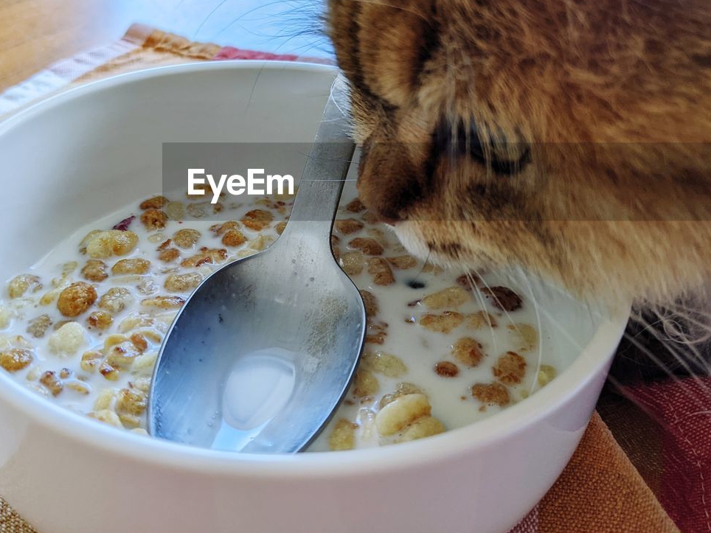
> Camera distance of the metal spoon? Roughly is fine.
26 centimeters
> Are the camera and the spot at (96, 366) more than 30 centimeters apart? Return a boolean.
false
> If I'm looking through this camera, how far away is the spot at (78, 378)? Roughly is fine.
24 centimeters
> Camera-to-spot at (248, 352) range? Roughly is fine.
25 centimeters
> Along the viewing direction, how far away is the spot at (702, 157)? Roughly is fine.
20 centimeters
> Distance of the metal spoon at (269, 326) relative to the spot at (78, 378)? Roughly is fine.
4 centimeters
